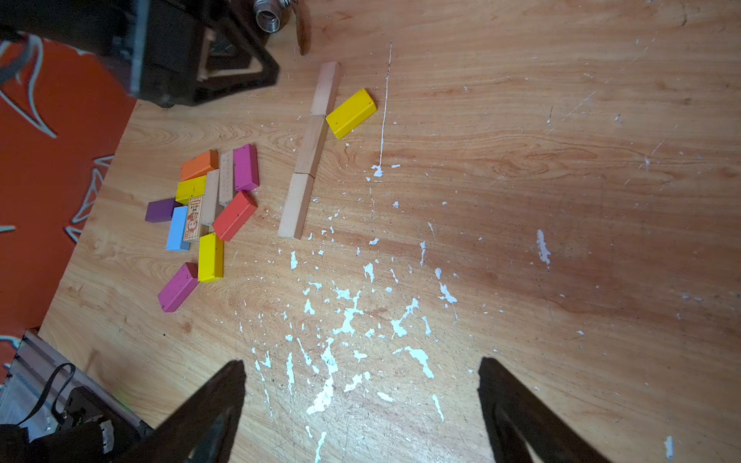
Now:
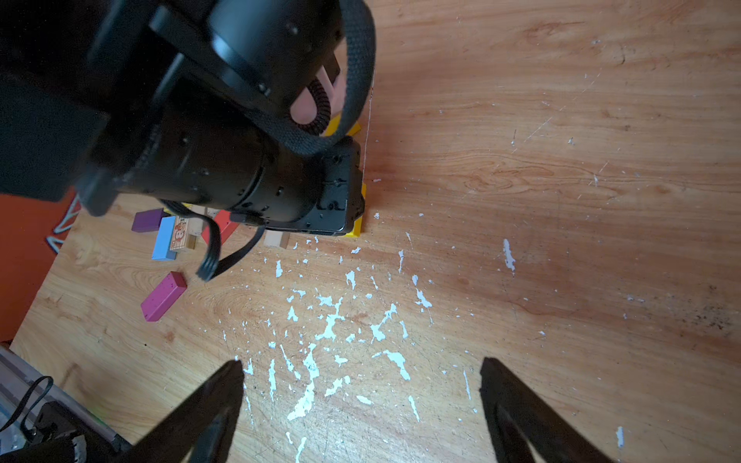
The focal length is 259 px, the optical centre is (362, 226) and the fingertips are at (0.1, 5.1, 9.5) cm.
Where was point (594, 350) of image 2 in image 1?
[641, 352]
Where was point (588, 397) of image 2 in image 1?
[633, 404]
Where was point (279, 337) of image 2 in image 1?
[296, 330]
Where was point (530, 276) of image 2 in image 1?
[567, 270]
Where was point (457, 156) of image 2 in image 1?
[484, 138]
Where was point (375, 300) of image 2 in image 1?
[395, 294]
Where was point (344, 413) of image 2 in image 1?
[364, 409]
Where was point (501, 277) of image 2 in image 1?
[534, 272]
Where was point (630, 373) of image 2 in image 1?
[683, 379]
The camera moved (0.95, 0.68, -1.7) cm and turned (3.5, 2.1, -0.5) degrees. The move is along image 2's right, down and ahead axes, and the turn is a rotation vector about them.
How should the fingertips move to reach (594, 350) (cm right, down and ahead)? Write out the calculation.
Same point in image 1: (641, 352)
Lens distortion: small
Corrected for the turn = (641, 352) rotated by (-3.5, -2.1, 0.5) degrees = (628, 369)
Disparity in x = 628 - 594 = 34 px
Pixels from centre = 628 - 362 = 266 px
Depth = (focal length × move right - pixels from centre × move ahead) / disparity = (259 × 0.95 - 266 × (-1.7)) / 34 = (246.05 - (-452.2)) / 34 = 698.25 / 34 = 20.5 cm
Right of the camera ≈ 18.3 cm
Down from the camera ≈ 9.2 cm
Offset = (right, down, depth) - fingertips = (18.3, 9.2, 20.5) - (0.1, 5.1, 9.5) = (18.2, 4.1, 11.0) cm
If I closed now, would that point be between the fingertips? no
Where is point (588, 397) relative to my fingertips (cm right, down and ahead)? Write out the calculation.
Same point in image 1: (633, 404)
Lens distortion: small
Corrected for the turn = (633, 404) rotated by (-3.5, -2.1, 0.5) degrees = (624, 423)
Disparity in x = 624 - 588 = 36 px
Pixels from centre = 624 - 362 = 262 px
Depth = (focal length × move right - pixels from centre × move ahead) / disparity = (259 × 0.95 - 262 × (-1.7)) / 36 = (246.05 - (-445.4)) / 36 = 691.45 / 36 = 19.2 cm
Right of the camera ≈ 16.8 cm
Down from the camera ≈ 11.9 cm
Offset = (right, down, depth) - fingertips = (16.8, 11.9, 19.2) - (0.1, 5.1, 9.5) = (16.7, 6.8, 9.7) cm
If I closed now, would that point be between the fingertips? no
